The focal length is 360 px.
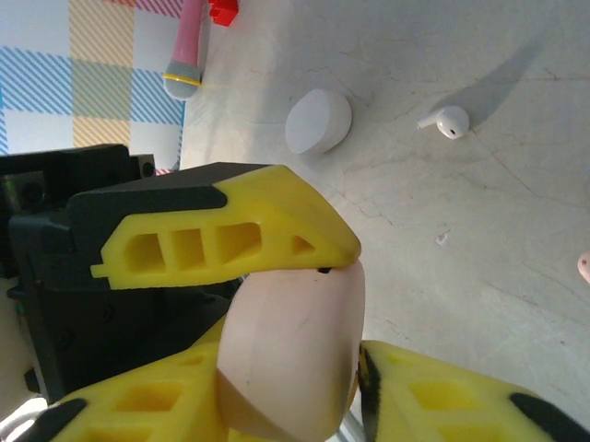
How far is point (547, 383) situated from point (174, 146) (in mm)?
655

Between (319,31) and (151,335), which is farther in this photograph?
(319,31)

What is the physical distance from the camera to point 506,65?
172 mm

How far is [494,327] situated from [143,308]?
16.7cm

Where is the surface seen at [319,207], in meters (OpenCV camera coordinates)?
(0.007, -0.004, 0.094)

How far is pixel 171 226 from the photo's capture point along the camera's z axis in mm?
84

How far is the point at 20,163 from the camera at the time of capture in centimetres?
10.0

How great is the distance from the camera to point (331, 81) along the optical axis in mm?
282

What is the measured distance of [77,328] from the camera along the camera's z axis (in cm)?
10.7

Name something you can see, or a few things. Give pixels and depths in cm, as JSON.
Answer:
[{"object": "pink case", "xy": [290, 354], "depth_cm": 7.5}]

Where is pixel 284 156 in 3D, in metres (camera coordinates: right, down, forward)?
(-0.006, -0.063, 0.345)

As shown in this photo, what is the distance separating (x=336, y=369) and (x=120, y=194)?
62 mm

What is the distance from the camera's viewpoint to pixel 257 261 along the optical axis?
0.086m

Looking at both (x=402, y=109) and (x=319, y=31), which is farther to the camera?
(x=319, y=31)

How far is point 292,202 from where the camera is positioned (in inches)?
3.44

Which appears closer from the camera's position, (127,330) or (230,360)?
(230,360)

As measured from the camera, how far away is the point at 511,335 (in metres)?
0.176

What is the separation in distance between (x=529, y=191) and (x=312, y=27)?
220 millimetres
